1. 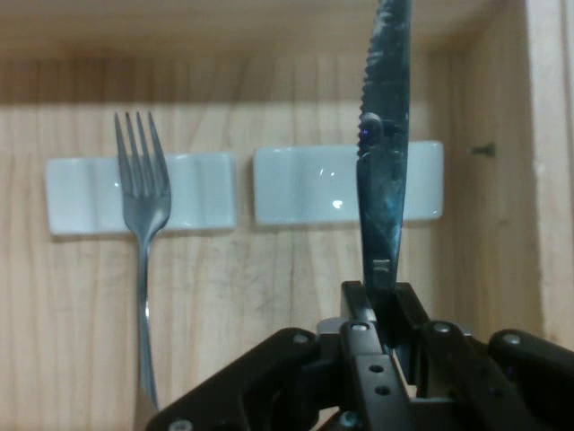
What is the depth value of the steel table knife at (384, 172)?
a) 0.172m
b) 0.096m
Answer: a
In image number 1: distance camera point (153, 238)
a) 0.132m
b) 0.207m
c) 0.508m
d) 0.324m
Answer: d
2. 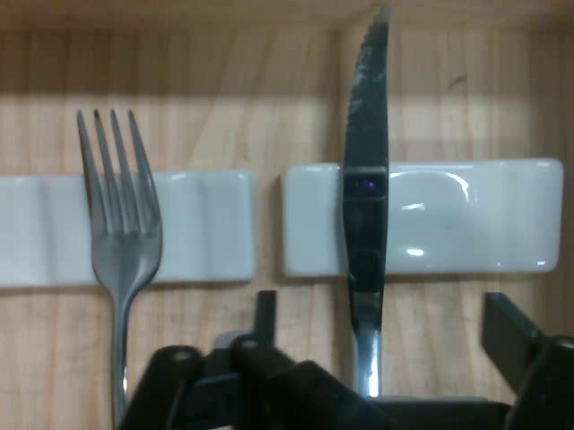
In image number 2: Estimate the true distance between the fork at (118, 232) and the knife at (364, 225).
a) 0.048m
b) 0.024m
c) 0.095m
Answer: c
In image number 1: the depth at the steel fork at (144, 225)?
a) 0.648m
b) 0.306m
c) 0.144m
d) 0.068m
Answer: b
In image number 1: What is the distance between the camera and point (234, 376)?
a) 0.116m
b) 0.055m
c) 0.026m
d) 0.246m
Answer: a
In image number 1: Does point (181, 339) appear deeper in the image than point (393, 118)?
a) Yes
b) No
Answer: a
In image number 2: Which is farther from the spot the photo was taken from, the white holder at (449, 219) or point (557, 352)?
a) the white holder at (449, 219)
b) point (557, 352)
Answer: a
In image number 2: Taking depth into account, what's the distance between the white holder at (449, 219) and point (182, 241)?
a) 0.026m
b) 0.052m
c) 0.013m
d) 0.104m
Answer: d
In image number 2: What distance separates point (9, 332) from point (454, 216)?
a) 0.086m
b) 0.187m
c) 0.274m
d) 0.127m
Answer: b
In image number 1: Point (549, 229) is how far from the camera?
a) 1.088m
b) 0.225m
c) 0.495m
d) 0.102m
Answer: b
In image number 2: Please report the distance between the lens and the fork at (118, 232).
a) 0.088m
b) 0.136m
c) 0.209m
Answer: c
